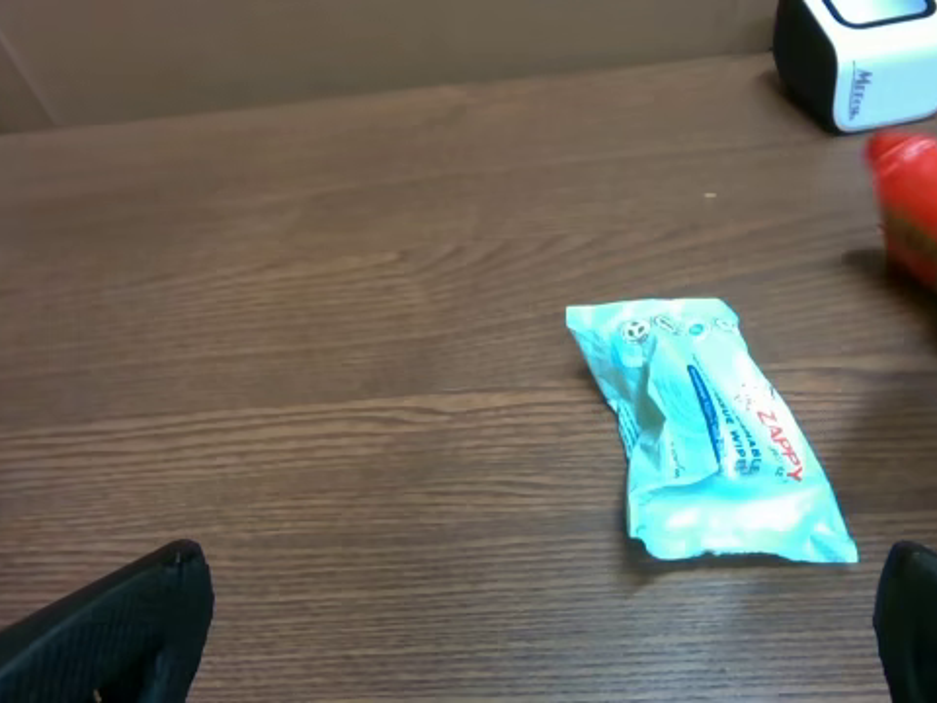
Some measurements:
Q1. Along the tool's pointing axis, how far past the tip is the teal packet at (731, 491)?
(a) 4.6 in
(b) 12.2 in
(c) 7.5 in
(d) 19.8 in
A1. (a)

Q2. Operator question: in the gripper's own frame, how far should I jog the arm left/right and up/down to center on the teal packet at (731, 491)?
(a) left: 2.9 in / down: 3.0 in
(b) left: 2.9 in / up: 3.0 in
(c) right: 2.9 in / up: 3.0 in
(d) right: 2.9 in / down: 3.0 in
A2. (d)

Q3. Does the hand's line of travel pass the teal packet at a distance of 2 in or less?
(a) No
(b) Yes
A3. (a)

